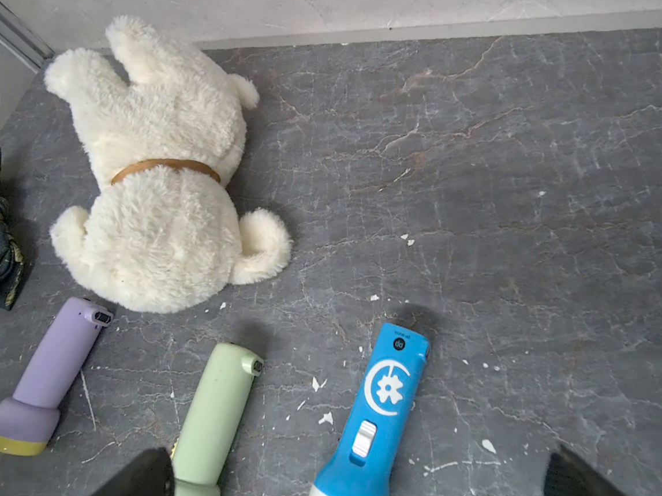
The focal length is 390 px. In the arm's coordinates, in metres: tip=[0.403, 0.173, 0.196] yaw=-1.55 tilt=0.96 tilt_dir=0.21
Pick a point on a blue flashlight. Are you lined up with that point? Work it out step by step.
Blue flashlight: at (350, 491)
Spot straight below the gripper: (436, 462)
Gap right in the picture ≈ -0.045 m
Gap up in the picture ≈ -0.014 m
Picture right, in the arm's axes = (cos(yaw), sin(yaw)) = (cos(-1.55), sin(-1.55)) = (0.021, -1.000)
Picture up, in the arm's axes = (-sin(yaw), cos(yaw)) = (1.000, 0.021)
Move = gap right × picture right + gap up × picture up = -0.045 × (0.021, -1.000) + (-0.014) × (1.000, 0.021) = (-0.015, 0.045) m
New position = tip + move = (0.403, 0.173) + (-0.015, 0.045) = (0.388, 0.218) m
Distance to move = √((-0.015)² + 0.045²) = 0.047 m
Lined up (within 0.02 m)? 0.047 ≥ 0.02, so no
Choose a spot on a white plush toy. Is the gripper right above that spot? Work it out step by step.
White plush toy: at (158, 246)
Spot straight below the gripper: (436, 462)
Gap right in the picture ≈ -0.176 m
Gap up in the picture ≈ 0.126 m
Picture right, in the arm's axes = (cos(yaw), sin(yaw)) = (cos(-1.55), sin(-1.55)) = (0.021, -1.000)
Picture up, in the arm's axes = (-sin(yaw), cos(yaw)) = (1.000, 0.021)
Move = gap right × picture right + gap up × picture up = -0.176 × (0.021, -1.000) + 0.126 × (1.000, 0.021) = (0.122, 0.179) m
New position = tip + move = (0.403, 0.173) + (0.122, 0.179) = (0.525, 0.352) m
Distance to move = √(0.122² + 0.179²) = 0.217 m
Lined up (within 0.02 m)? 0.217 ≥ 0.02, so no
